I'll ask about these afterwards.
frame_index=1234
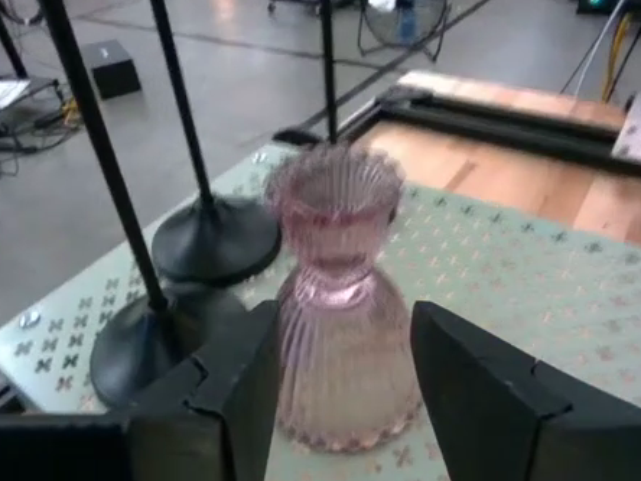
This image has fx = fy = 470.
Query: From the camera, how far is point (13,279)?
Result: around 1686 mm
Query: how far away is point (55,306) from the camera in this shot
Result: around 214 mm
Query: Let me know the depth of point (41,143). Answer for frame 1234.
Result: around 2496 mm
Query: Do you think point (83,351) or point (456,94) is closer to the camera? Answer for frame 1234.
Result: point (83,351)
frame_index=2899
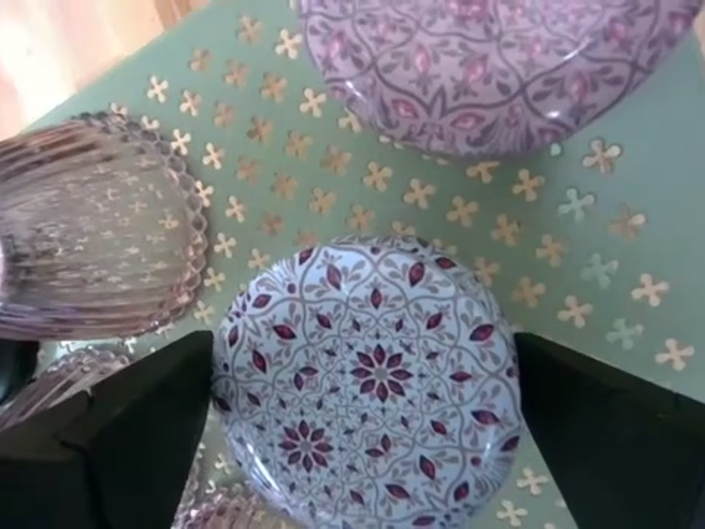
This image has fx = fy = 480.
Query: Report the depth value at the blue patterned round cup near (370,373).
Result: around 83 mm
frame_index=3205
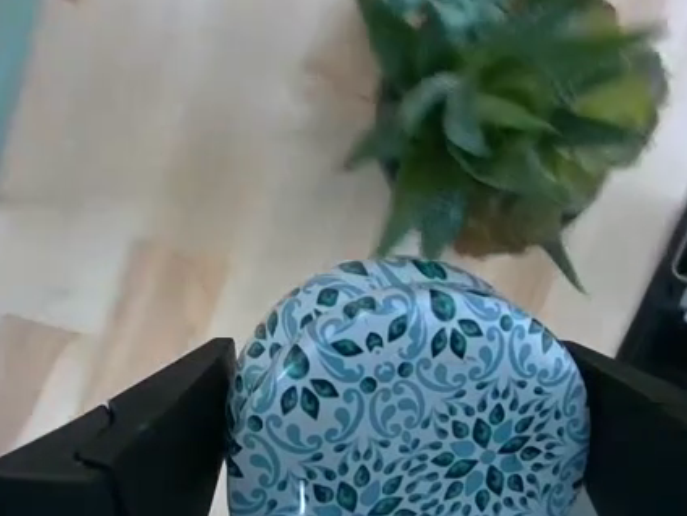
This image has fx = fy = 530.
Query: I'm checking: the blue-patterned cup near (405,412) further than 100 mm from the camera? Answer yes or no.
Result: no
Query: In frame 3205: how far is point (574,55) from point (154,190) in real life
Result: around 163 mm
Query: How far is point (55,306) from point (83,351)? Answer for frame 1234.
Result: around 37 mm
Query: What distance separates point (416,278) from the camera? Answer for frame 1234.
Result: around 210 mm
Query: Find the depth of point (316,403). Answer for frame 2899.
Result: around 85 mm
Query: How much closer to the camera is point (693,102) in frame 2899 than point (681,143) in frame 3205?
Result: 188 mm
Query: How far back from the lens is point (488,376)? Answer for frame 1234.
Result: around 71 mm
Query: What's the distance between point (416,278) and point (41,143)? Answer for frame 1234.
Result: around 2829 mm
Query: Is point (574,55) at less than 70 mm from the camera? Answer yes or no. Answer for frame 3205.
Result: no
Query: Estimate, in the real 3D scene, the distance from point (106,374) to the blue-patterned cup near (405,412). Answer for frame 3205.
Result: around 193 mm
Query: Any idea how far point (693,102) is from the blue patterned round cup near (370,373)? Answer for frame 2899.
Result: around 75 mm
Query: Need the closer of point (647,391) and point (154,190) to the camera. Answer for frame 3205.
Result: point (647,391)
